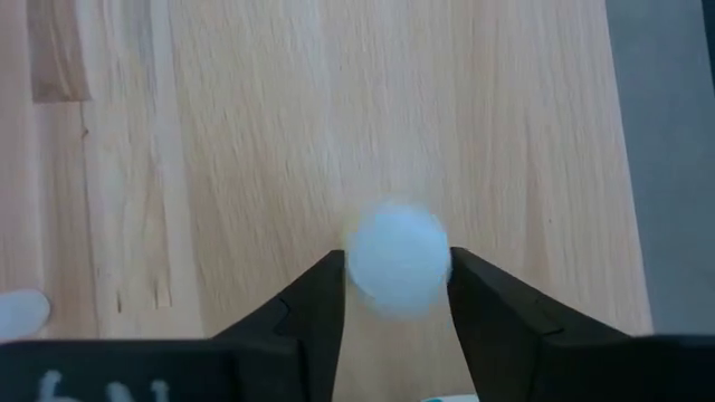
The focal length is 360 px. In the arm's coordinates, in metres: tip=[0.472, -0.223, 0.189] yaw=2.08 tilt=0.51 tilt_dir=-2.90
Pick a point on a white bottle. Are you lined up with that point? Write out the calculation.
White bottle: at (399, 259)
Where the gripper would land: (395, 265)
Error right in the image ≈ -0.004 m
Error up in the image ≈ 0.002 m
Image right, in the arm's axes = (cos(yaw), sin(yaw)) = (cos(2.08), sin(2.08)) = (-0.487, 0.873)
Image up, in the arm's axes = (-sin(yaw), cos(yaw)) = (-0.873, -0.487)
Move = error right × image right + error up × image up = -0.004 × (-0.487, 0.873) + 0.002 × (-0.873, -0.487) = (0.000, -0.004) m
Goal = tip + move = (0.472, -0.223) + (0.000, -0.004) = (0.472, -0.227) m
Length of the move = √(0.000² + (-0.004)²) = 0.004 m
Lined up (within 0.02 m)? 0.004 < 0.02, so yes
